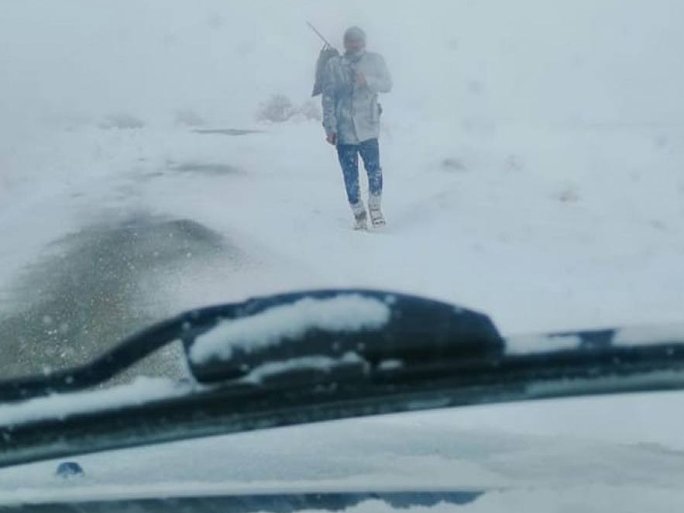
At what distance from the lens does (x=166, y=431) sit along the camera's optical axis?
6.39 ft

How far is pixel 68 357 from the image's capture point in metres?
5.38

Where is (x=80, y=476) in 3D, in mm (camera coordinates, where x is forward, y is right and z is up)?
(2468, -668, -563)

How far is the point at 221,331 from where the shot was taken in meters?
1.87

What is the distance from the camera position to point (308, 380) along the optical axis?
6.35 ft

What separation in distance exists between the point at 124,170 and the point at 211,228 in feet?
17.6

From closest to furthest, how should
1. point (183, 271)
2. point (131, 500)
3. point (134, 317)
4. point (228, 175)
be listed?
point (131, 500) < point (134, 317) < point (183, 271) < point (228, 175)

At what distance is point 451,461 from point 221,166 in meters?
10.9

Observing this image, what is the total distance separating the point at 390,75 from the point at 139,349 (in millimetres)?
6306

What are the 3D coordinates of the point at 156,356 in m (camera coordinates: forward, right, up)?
(5.10, -0.98, -0.53)

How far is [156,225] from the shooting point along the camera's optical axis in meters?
9.09

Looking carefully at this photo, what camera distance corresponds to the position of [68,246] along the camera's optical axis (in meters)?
8.43

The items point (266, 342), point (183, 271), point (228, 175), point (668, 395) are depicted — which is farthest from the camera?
point (228, 175)

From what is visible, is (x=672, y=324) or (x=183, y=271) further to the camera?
(x=183, y=271)

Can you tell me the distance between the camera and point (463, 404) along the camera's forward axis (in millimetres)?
2024

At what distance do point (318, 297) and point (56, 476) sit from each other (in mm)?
1009

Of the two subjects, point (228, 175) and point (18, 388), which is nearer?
point (18, 388)

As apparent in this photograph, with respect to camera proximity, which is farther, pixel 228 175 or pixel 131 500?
pixel 228 175

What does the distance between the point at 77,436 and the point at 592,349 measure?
106cm

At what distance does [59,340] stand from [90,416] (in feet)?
13.0

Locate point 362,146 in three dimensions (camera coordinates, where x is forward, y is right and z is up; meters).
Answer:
(8.15, 0.18, 0.93)

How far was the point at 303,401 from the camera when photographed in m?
1.97

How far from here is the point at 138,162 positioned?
14.6 meters
